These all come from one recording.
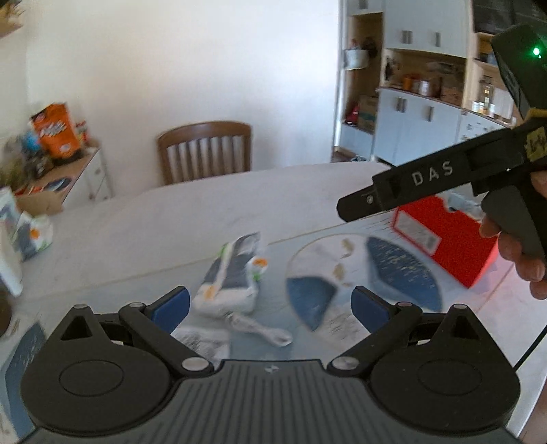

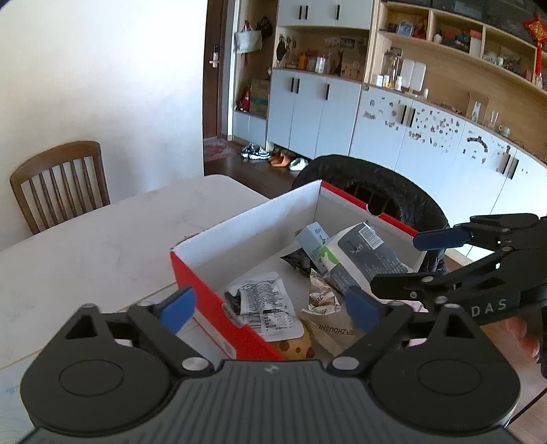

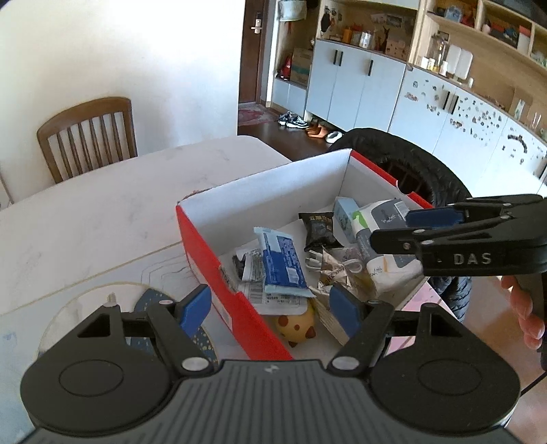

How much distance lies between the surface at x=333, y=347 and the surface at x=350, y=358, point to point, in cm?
22.7 cm
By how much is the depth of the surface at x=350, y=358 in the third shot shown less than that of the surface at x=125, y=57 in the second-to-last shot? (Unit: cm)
72.4 cm
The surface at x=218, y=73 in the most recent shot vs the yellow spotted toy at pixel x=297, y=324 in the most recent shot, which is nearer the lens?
the yellow spotted toy at pixel x=297, y=324 in the most recent shot
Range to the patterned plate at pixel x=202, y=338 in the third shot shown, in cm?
26.2 cm
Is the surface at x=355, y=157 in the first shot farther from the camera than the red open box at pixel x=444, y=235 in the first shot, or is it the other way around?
the surface at x=355, y=157 in the first shot
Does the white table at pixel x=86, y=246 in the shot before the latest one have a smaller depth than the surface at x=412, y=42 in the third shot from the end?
yep
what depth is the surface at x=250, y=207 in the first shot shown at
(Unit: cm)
53.2 cm
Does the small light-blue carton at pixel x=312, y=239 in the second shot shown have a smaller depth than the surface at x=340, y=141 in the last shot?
yep
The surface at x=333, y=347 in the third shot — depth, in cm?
26.0 cm
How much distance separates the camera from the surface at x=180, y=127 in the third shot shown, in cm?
116.3 cm
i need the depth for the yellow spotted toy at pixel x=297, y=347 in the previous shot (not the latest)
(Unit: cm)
25.2 cm
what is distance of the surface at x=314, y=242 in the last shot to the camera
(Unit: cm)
35.5 cm
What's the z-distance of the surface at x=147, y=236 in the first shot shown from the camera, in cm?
44.3 cm
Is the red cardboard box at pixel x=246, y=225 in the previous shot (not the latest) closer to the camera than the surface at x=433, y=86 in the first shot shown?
yep
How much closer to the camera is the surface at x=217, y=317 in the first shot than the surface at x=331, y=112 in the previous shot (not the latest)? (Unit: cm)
166.2 cm
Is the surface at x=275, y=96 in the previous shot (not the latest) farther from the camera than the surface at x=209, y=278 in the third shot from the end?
yep
